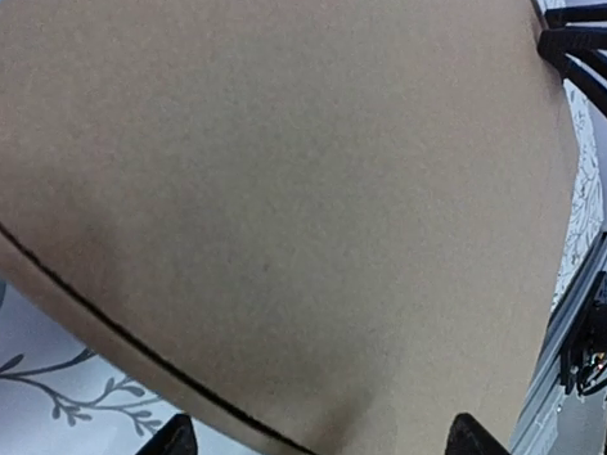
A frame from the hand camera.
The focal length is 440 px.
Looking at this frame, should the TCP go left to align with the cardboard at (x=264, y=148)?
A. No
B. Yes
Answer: B.
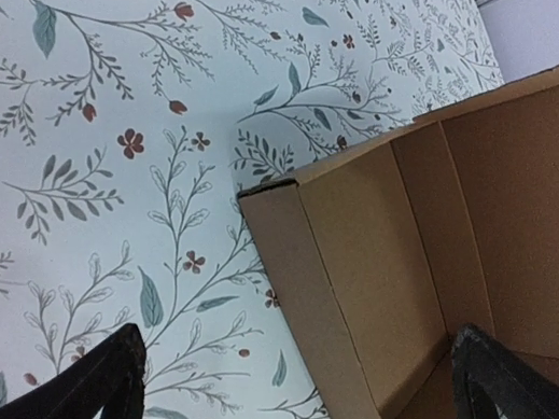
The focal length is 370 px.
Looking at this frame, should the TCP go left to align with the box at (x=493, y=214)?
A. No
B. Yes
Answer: A.
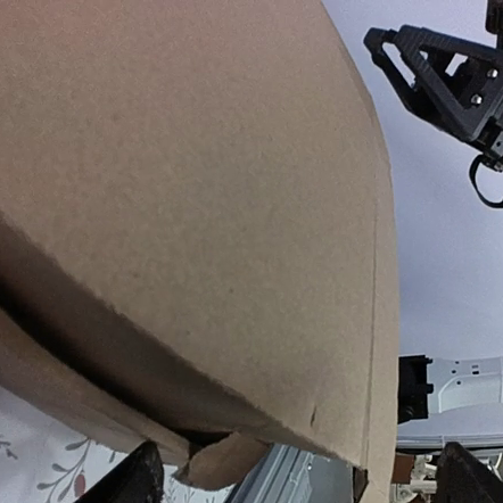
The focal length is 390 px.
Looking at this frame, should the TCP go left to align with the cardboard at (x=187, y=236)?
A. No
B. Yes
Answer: B.
